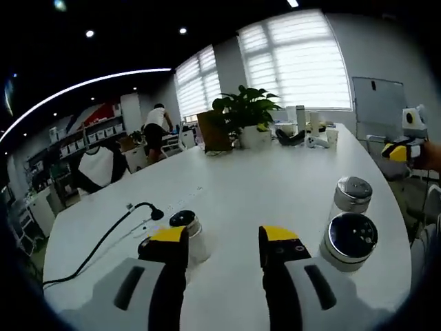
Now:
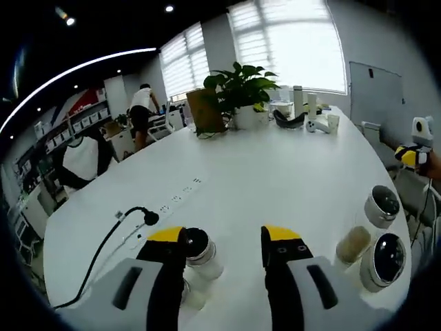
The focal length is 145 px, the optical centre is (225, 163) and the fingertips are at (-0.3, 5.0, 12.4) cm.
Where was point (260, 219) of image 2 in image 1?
[258, 221]
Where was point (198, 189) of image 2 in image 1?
[202, 195]
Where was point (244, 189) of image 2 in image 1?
[241, 196]
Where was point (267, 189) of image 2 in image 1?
[262, 196]
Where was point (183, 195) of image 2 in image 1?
[188, 199]
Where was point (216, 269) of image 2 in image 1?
[204, 250]
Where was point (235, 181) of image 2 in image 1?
[234, 190]
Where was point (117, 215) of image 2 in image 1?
[128, 206]
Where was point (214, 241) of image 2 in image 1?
[209, 233]
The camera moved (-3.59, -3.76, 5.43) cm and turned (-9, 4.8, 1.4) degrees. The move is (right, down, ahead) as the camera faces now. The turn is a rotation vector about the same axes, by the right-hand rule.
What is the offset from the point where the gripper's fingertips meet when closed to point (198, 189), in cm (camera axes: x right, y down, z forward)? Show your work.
Match in image 1: (202, 195)
Lens distortion: small
Corrected for the turn = (202, 195) rotated by (9, -4.8, -1.4) degrees = (191, 173)
Disparity in y = 173 - 189 = -16 px
Pixels from centre = 173 - 163 = 10 px
Depth = (focal length * move down - pixels from centre * move ahead) / disparity = (145 * (-3.76) - 10 * 5.43) / (-16) = (-545.2 - 54.3) / (-16) = -599.5 / (-16) = 37.5 cm
Right of the camera = (x - centre x) * depth / focal length = (198 - 225) * 37.5 / 145 = -7.0 cm
Down from the camera = (y - centre y) * depth / focal length = (189 - 163) * 37.5 / 145 = 6.7 cm
From the fingertips = (right, down, depth) - fingertips = (-7.0, 6.7, 37.5) - (-0.3, 5.0, 12.4) = (-6.7, 1.7, 25.1) cm
Is that point where the fingertips would close? no
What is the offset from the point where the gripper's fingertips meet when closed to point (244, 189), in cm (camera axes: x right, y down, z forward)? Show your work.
Match in image 1: (241, 196)
Lens distortion: small
Corrected for the turn = (241, 196) rotated by (9, -4.8, -1.4) degrees = (229, 172)
Disparity in y = 172 - 189 = -17 px
Pixels from centre = 172 - 163 = 9 px
Depth = (focal length * move down - pixels from centre * move ahead) / disparity = (145 * (-3.76) - 9 * 5.43) / (-17) = (-545.2 - 48.87) / (-17) = -594.07 / (-17) = 34.9 cm
Right of the camera ≈ 4.7 cm
Down from the camera ≈ 6.4 cm
From the fingertips = (right, down, depth) - fingertips = (4.7, 6.4, 34.9) - (-0.3, 5.0, 12.4) = (5.0, 1.4, 22.5) cm
Is that point where the fingertips would close? no
